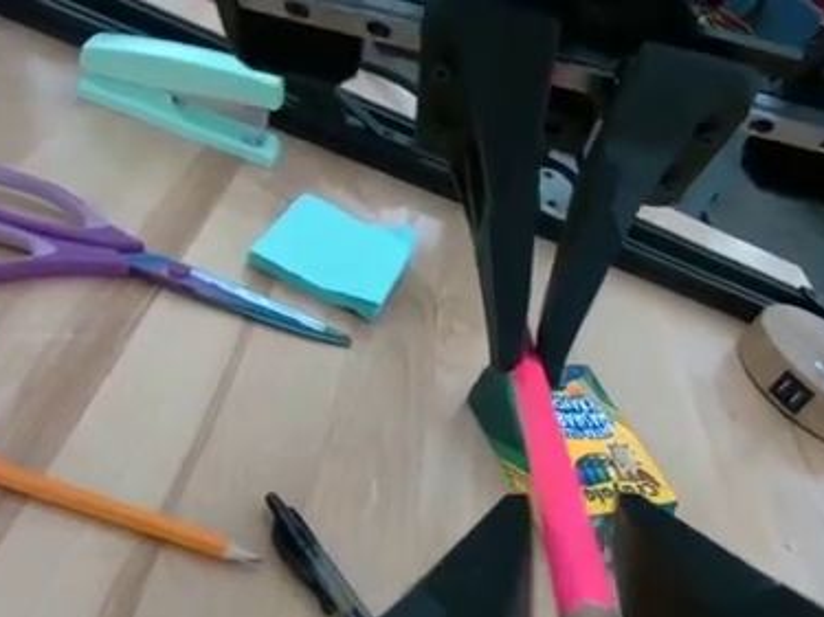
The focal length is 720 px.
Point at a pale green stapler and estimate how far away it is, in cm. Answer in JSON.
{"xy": [174, 84], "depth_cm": 43.1}
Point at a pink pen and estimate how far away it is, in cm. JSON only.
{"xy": [583, 591], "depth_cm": 9.5}
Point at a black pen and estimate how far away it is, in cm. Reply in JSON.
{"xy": [302, 552], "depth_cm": 27.1}
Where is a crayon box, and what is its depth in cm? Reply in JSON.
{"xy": [618, 470], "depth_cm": 35.0}
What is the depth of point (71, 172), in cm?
37.6
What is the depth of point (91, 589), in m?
0.232
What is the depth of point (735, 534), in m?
0.399
